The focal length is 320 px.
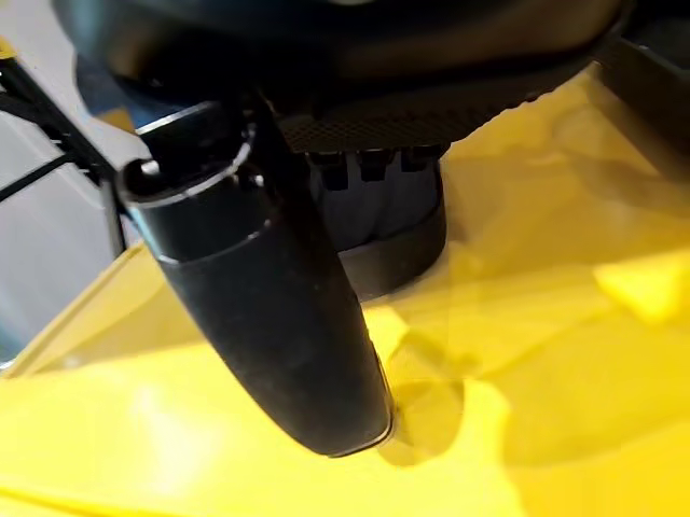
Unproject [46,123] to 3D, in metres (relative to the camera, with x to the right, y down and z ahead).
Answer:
(-0.533, -0.256, 0.582)

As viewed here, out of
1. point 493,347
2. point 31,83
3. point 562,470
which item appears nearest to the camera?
point 562,470

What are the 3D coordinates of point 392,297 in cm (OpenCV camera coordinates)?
(2.9, 1.8, 19.3)

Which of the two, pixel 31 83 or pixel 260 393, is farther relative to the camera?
pixel 31 83

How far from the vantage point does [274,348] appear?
0.061 metres

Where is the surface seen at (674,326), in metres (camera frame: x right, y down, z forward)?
(0.121, 0.022, 0.118)

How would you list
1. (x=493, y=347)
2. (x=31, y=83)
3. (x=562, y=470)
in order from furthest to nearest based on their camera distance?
(x=31, y=83)
(x=493, y=347)
(x=562, y=470)

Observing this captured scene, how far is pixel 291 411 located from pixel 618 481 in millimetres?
99

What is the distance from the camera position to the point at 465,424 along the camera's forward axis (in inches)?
4.80

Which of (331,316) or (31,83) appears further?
(31,83)

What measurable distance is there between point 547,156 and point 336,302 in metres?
0.245

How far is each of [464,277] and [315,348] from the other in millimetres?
141

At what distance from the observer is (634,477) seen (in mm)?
93

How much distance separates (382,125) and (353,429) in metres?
0.066

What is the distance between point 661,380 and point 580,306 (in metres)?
0.039

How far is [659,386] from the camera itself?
0.107 meters

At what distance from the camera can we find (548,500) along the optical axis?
9.6 centimetres

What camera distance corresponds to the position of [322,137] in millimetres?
65

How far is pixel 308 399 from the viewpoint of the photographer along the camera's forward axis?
6.8 centimetres

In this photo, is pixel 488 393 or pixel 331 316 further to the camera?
pixel 488 393

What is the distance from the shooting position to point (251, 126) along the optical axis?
0.050 meters

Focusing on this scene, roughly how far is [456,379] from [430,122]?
0.111 m

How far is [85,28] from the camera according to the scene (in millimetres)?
41
